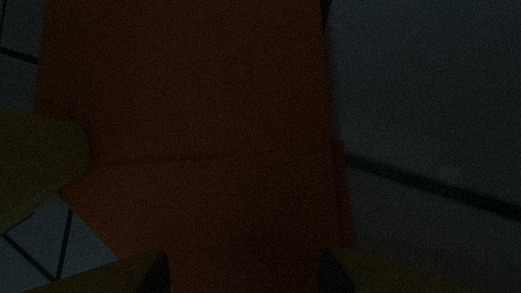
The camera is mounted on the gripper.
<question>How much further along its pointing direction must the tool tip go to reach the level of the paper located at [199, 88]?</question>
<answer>about 0.054 m</answer>
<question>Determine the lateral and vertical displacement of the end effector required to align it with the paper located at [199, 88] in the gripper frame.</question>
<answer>left by 0.015 m; up by 0.027 m</answer>
